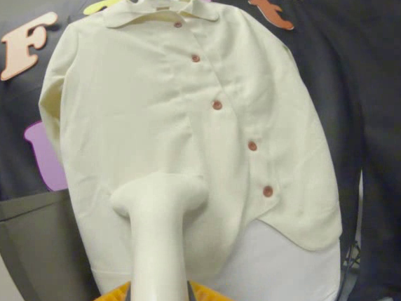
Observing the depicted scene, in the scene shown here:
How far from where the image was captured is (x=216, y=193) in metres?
0.30

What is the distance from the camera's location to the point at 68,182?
0.26 meters

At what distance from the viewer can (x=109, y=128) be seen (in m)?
0.29

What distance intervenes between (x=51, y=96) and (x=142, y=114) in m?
0.14

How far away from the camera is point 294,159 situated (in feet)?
1.17

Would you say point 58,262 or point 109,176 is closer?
point 58,262

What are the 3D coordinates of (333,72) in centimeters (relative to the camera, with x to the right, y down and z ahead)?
(63.1, -44.2, 89.0)

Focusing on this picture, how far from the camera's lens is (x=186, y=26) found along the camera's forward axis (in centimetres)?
36.9

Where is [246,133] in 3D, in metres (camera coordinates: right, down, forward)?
(0.070, -0.032, 0.347)

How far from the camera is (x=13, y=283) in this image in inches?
4.30

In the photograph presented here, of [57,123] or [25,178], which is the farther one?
[25,178]

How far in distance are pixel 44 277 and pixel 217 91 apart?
0.36 meters

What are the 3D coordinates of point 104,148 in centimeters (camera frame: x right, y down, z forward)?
(-12.3, -0.5, 27.8)

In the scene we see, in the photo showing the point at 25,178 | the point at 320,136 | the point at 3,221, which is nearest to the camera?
the point at 3,221

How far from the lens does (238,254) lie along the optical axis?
29.3 centimetres

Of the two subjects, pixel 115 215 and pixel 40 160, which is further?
pixel 40 160

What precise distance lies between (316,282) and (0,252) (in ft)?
1.53

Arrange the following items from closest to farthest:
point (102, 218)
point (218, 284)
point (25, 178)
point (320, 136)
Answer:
point (102, 218) → point (218, 284) → point (320, 136) → point (25, 178)

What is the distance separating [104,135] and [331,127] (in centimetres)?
89.6

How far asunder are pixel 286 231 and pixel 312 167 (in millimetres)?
129

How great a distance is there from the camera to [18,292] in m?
0.11

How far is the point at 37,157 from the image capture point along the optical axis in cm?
60.2

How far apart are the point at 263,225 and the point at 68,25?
55.6cm
